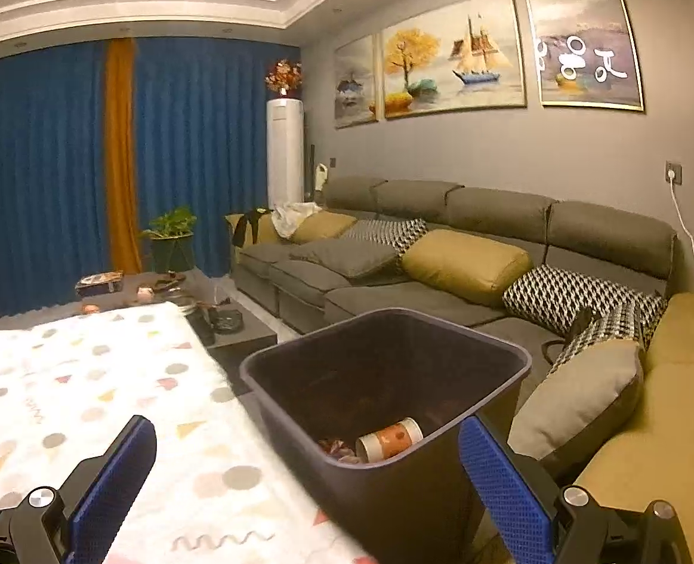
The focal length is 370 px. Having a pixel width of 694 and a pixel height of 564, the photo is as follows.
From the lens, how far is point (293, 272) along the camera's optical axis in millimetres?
2019

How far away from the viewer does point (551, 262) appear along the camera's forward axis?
60.91 inches

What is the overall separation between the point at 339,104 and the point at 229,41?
133.9 centimetres

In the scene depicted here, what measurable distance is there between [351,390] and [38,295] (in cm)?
332.3

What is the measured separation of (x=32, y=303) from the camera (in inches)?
93.51

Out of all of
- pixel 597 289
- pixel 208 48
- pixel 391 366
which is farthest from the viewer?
pixel 208 48

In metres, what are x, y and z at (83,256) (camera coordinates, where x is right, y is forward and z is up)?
(-2.283, 2.627, 0.284)

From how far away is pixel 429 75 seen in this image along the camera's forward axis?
2195 millimetres

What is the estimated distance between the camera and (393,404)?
0.482 meters

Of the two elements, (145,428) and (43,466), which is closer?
(145,428)

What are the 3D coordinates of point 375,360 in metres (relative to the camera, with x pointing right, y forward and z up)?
(0.039, 0.479, -0.102)

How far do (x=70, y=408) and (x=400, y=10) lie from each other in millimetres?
3018

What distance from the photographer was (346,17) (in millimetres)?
2674

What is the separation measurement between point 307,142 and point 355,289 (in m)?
2.423

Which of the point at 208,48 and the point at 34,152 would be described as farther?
the point at 208,48

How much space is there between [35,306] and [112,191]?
1.261m

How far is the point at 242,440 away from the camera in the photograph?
0.315 metres

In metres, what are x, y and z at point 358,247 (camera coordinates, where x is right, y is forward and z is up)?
(0.068, 2.060, 0.194)

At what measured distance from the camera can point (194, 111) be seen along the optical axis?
2.981 m

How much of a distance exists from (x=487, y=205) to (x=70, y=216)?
317.5 cm

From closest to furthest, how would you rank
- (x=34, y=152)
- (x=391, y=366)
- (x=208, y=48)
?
(x=391, y=366)
(x=34, y=152)
(x=208, y=48)

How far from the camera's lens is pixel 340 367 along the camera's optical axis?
455 millimetres

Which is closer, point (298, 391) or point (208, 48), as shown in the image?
point (298, 391)
